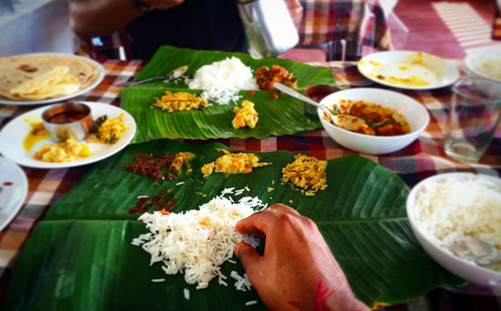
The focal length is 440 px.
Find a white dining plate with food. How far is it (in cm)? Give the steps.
Position in the image: (408, 70)
Edges: (357, 65), (458, 75)
Span in pixels = √((458 - 357)² + (75 - 65)²) = 101 px
True span ≈ 19.6 cm
Distance from the camera = focal length · true span / span in pixels = 440 · 19.6 / 101 = 85.4 cm
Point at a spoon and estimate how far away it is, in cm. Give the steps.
Position in the image: (164, 77)
Edges: (119, 85), (187, 69)
Span in pixels = √((187 - 119)² + (85 - 69)²) = 70 px
True span ≈ 13.4 cm
Distance from the camera = focal length · true span / span in pixels = 440 · 13.4 / 70 = 84.2 cm
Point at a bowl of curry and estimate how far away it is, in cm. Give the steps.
Position in the image: (373, 119)
Edges: (319, 116), (428, 123)
Span in pixels = √((428 - 319)² + (123 - 116)²) = 109 px
True span ≈ 16.5 cm
Distance from the camera = focal length · true span / span in pixels = 440 · 16.5 / 109 = 66.6 cm
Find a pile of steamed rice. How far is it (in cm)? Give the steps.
Position in the image: (199, 239)
Edges: (133, 244), (264, 206)
Span in pixels = √((264 - 133)² + (244 - 206)²) = 136 px
True span ≈ 15.5 cm
Distance from the camera = focal length · true span / span in pixels = 440 · 15.5 / 136 = 50.1 cm
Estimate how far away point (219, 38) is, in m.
1.03
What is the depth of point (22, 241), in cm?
49.9
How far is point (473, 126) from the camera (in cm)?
60.0
